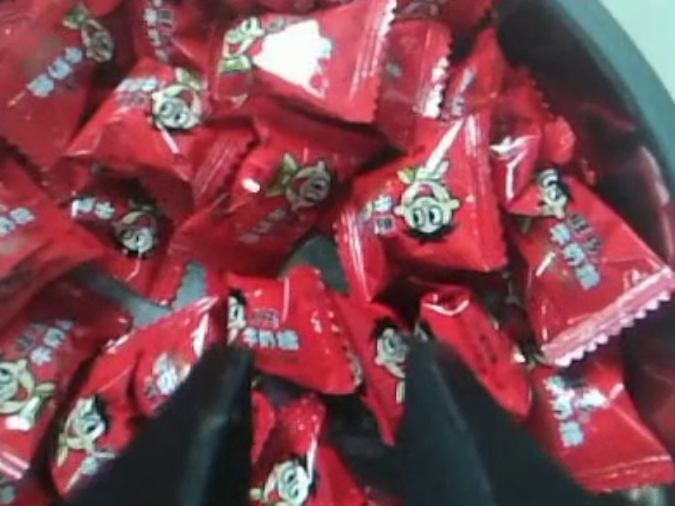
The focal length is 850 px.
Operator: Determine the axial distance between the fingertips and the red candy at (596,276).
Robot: That'd be 52 millimetres.
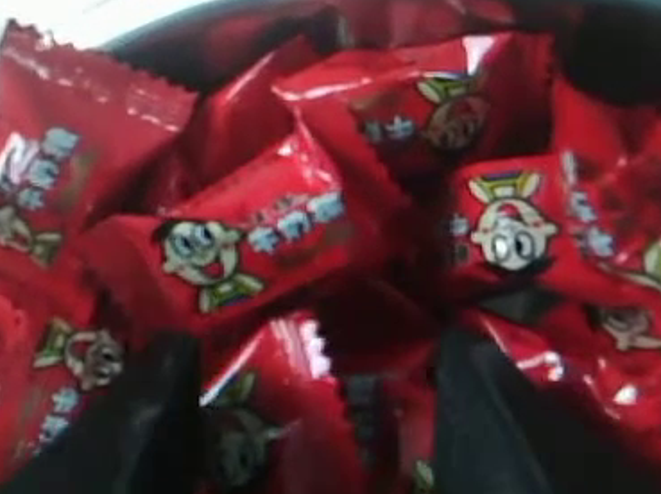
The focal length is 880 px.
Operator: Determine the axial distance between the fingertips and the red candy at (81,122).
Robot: That'd be 29 millimetres.
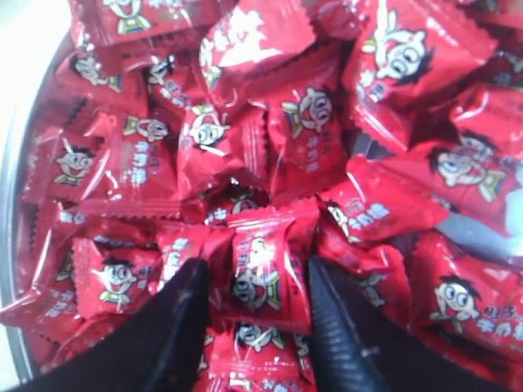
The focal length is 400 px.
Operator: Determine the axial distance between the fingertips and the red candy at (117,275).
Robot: That'd be 14 millimetres.
